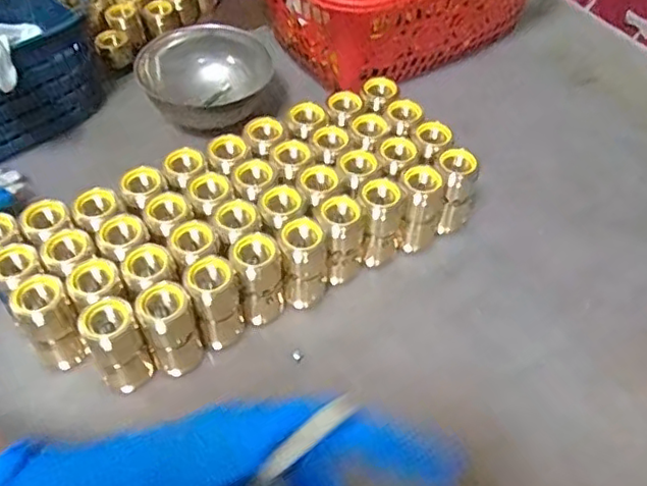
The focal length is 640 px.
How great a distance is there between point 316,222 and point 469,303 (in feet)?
0.386

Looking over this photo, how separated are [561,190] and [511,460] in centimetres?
22.0

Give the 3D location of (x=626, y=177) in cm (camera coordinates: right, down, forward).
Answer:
(24.1, -5.2, 51.1)

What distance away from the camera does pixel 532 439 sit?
1.273ft

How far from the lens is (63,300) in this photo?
37.8 cm

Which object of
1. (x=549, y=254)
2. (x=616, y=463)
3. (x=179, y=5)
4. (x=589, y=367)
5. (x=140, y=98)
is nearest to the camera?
(x=616, y=463)

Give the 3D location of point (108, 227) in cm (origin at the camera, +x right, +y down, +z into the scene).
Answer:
(-13.8, -1.0, 41.3)

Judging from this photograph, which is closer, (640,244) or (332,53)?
(640,244)

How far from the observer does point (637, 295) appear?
0.443 m

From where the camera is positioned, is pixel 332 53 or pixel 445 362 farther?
pixel 332 53

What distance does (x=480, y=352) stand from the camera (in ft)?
1.361

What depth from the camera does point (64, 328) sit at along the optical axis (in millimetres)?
383

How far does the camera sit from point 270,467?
21.9 cm

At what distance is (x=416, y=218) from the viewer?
0.439m

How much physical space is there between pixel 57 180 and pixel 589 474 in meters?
0.472

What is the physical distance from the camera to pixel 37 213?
42.1cm

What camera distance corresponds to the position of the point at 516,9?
1.958 ft

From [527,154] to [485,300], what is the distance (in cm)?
15.3

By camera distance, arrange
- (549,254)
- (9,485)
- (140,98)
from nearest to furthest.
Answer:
1. (9,485)
2. (549,254)
3. (140,98)

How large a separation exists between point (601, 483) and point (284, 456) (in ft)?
0.787

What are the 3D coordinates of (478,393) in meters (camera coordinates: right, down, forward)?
(0.098, 0.095, 0.402)

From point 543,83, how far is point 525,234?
0.642 feet

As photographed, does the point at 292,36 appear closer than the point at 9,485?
No
